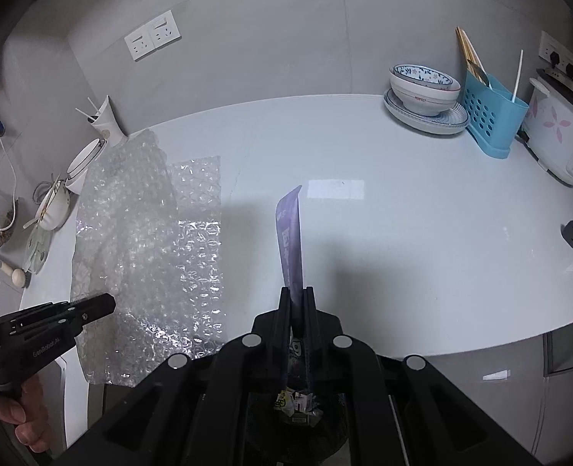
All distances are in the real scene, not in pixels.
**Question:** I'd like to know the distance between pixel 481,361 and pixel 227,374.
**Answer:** I'd say 27.7 cm.

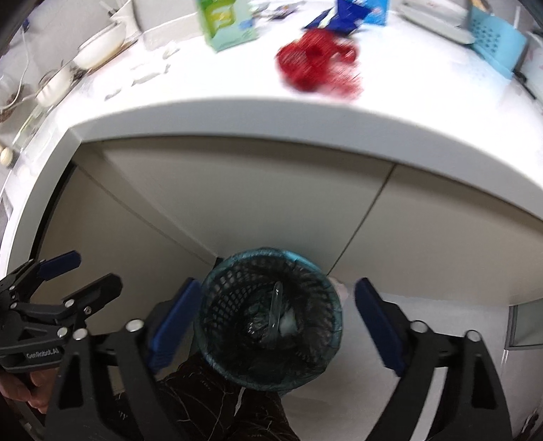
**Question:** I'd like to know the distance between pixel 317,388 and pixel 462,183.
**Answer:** I'd say 89.6 cm.

